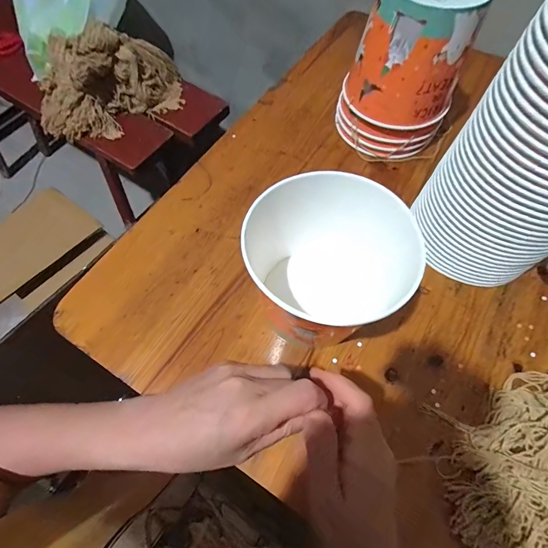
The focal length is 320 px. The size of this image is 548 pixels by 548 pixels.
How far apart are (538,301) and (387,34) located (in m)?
0.385

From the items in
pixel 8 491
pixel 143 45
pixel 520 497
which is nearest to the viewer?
pixel 8 491

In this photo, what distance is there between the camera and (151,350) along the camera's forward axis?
0.375 m

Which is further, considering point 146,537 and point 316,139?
point 316,139

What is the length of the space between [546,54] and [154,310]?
464 millimetres

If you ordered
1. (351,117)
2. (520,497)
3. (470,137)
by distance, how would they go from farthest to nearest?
1. (351,117)
2. (470,137)
3. (520,497)

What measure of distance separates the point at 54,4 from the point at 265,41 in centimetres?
53.8

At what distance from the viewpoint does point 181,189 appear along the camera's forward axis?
0.490 meters

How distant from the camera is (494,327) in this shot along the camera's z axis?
405mm

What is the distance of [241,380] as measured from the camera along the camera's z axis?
202 millimetres

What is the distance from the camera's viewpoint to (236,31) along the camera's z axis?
0.921 metres

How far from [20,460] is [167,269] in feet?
0.837

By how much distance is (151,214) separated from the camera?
1.546 ft

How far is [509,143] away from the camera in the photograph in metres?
0.354

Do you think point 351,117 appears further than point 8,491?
Yes

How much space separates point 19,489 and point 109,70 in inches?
34.30

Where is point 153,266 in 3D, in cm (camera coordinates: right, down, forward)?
(-16.5, -0.8, 42.6)

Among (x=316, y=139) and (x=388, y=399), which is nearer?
(x=388, y=399)

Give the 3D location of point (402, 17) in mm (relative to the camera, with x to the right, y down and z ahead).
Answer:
(147, -293, 401)

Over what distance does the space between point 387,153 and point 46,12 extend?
0.929m

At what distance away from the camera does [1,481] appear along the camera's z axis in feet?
0.710

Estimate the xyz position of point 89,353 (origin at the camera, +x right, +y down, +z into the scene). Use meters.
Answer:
(-0.225, 0.098, 0.369)

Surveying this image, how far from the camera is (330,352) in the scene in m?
0.381
